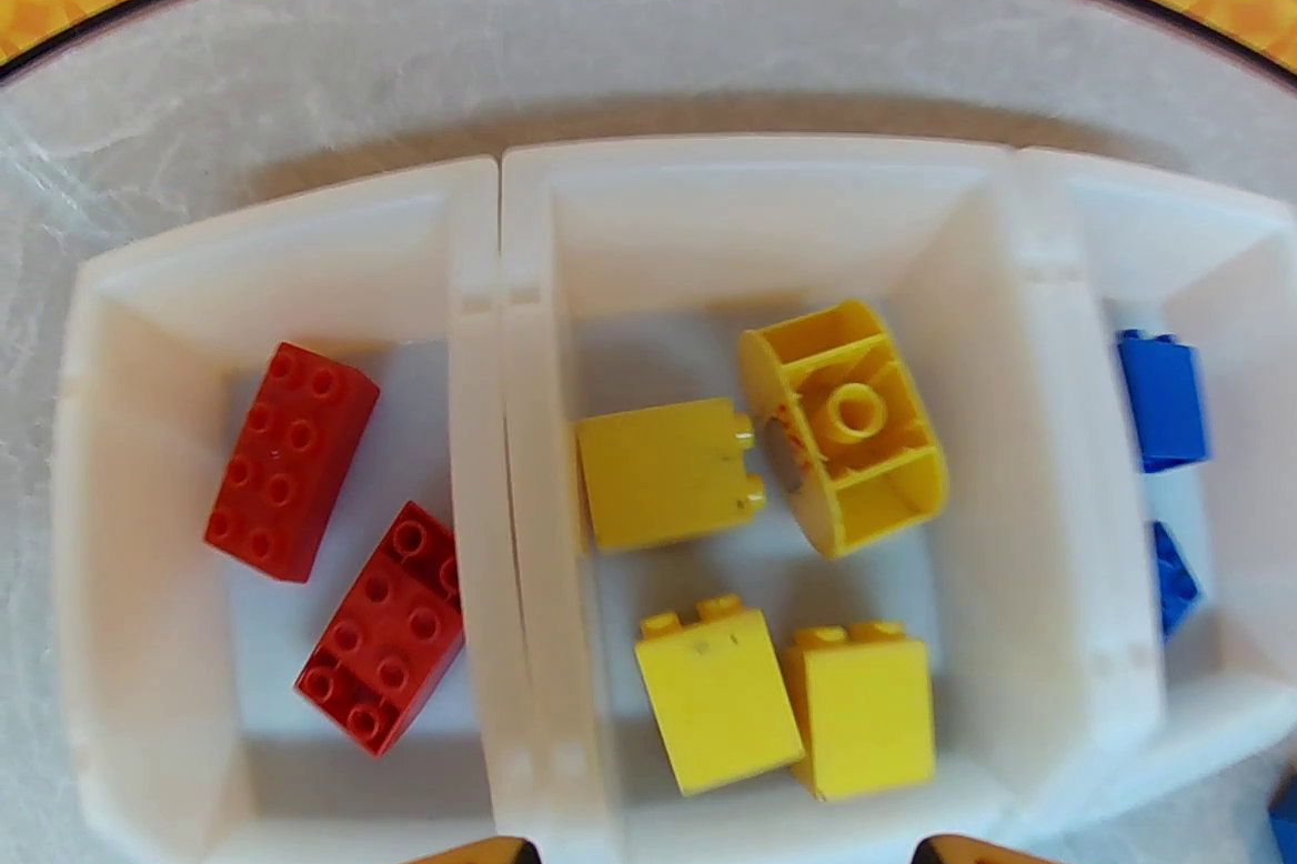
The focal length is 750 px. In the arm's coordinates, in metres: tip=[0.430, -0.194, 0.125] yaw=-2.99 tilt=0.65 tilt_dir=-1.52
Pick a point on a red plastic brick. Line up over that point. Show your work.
Red plastic brick: pixel (308, 414)
Spot straight below the gripper: (636, 726)
Error right in the image: about -0.096 m
Error up in the image: about 0.083 m
Image right, in the arm's axes = (cos(yaw), sin(yaw)) = (cos(-2.99), sin(-2.99)) = (-0.989, -0.151)
Image up, in the arm's axes = (-sin(yaw), cos(yaw)) = (0.151, -0.989)
Move = error right * image right + error up * image up = -0.096 * (-0.989, -0.151) + 0.083 * (0.151, -0.989) = (0.107, -0.068) m
Goal = tip + move = (0.430, -0.194) + (0.107, -0.068) = (0.537, -0.262) m
Distance to move = sqrt(0.107^2 + (-0.068)^2) = 0.127 m
Lined up to begin with (within 0.02 m)? 0.127 >= 0.02, so no
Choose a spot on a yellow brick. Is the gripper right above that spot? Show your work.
Yellow brick: pixel (861, 686)
Spot straight below the gripper: (636, 726)
Error right in the image: about 0.054 m
Error up in the image: about 0.013 m
Image right, in the arm's axes = (cos(yaw), sin(yaw)) = (cos(-2.99), sin(-2.99)) = (-0.989, -0.151)
Image up, in the arm's axes = (-sin(yaw), cos(yaw)) = (0.151, -0.989)
Move = error right * image right + error up * image up = 0.054 * (-0.989, -0.151) + 0.013 * (0.151, -0.989) = (-0.051, -0.021) m
Goal = tip + move = (0.430, -0.194) + (-0.051, -0.021) = (0.379, -0.215) m
Distance to move = sqrt((-0.051)^2 + (-0.021)^2) = 0.055 m
Lined up (within 0.02 m)? 0.055 >= 0.02, so no
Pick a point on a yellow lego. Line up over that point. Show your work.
Yellow lego: pixel (826, 379)
Spot straight below the gripper: (636, 726)
Error right in the image: about 0.046 m
Error up in the image: about 0.089 m
Image right, in the arm's axes = (cos(yaw), sin(yaw)) = (cos(-2.99), sin(-2.99)) = (-0.989, -0.151)
Image up, in the arm's axes = (-sin(yaw), cos(yaw)) = (0.151, -0.989)
Move = error right * image right + error up * image up = 0.046 * (-0.989, -0.151) + 0.089 * (0.151, -0.989) = (-0.032, -0.095) m
Goal = tip + move = (0.430, -0.194) + (-0.032, -0.095) = (0.398, -0.289) m
Distance to move = sqrt((-0.032)^2 + (-0.095)^2) = 0.100 m
Lined up to begin with (within 0.02 m)? 0.100 >= 0.02, so no
